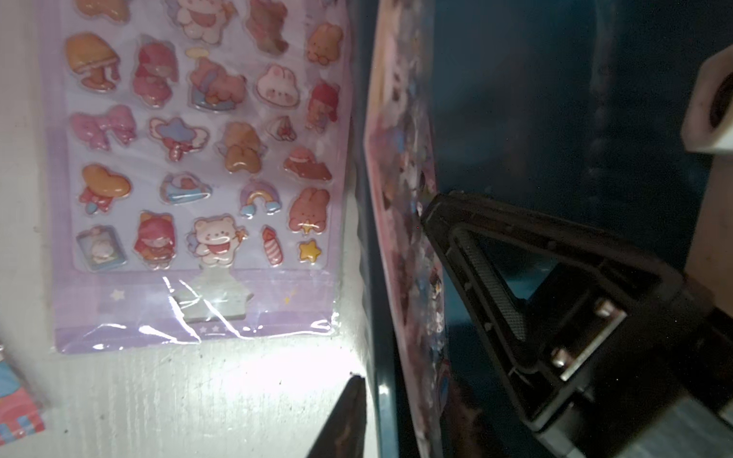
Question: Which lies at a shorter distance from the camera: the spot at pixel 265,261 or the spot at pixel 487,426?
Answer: the spot at pixel 487,426

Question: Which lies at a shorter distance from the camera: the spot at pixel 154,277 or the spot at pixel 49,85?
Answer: the spot at pixel 49,85

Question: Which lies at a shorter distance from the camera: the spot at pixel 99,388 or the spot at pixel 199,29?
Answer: the spot at pixel 199,29

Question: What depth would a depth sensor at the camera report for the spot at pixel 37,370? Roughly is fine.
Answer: 0.13 meters

